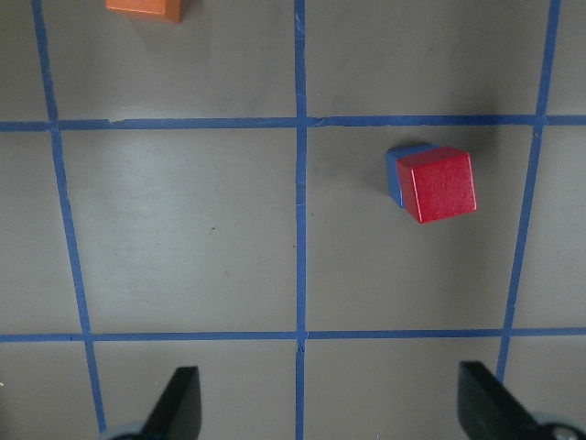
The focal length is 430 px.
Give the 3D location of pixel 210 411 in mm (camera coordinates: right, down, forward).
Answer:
(-104, 234, 521)

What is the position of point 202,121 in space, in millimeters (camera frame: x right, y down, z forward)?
(-91, -98, 422)

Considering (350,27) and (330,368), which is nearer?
(350,27)

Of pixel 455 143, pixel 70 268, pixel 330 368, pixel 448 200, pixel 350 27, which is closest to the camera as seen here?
pixel 448 200

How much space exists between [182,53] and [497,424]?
1.290ft

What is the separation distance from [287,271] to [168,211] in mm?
144

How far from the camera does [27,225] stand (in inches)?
17.75

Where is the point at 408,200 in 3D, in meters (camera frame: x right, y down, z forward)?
(0.099, -0.017, 0.372)

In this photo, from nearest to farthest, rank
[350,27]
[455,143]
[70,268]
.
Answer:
[350,27] → [455,143] → [70,268]

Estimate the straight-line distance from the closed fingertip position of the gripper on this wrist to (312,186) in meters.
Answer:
0.30

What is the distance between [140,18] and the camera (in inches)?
15.57

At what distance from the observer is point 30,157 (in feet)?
1.41

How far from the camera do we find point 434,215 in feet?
1.15

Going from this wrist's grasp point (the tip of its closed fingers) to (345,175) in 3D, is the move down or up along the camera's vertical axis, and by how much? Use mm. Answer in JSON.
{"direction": "up", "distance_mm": 103}

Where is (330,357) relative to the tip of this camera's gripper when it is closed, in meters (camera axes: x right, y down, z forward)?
(0.031, 0.104, 0.341)

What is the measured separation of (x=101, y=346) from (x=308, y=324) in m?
0.24

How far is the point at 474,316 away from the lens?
19.16 inches

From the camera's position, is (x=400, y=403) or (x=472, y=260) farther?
(x=400, y=403)

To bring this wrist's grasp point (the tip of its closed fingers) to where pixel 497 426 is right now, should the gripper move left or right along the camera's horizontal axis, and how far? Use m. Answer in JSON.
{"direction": "right", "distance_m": 0.044}

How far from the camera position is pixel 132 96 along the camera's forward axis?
1.361 feet

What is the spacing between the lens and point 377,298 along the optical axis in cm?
47.9

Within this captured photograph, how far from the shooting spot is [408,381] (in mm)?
511

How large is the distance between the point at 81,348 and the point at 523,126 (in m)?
0.54

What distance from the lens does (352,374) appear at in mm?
507

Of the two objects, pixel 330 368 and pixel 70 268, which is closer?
pixel 70 268

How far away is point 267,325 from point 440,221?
0.22 m

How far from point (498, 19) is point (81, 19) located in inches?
15.31
